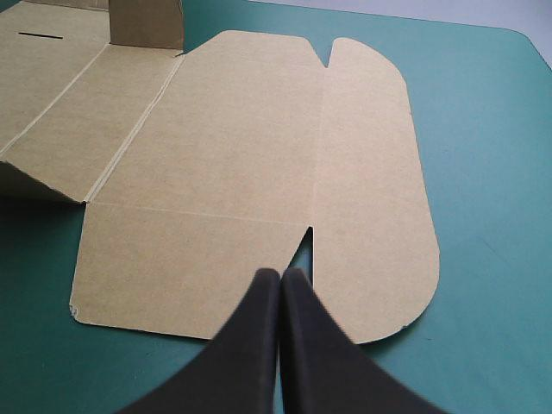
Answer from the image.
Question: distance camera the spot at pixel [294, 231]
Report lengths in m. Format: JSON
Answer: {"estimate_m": 0.306}

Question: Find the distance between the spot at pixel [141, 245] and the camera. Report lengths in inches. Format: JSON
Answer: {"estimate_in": 11.4}

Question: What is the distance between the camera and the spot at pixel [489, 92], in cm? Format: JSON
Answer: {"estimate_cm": 46.8}

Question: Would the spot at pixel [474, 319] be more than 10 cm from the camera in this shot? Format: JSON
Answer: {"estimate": true}

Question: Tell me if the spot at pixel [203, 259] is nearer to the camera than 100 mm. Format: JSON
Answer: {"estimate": false}

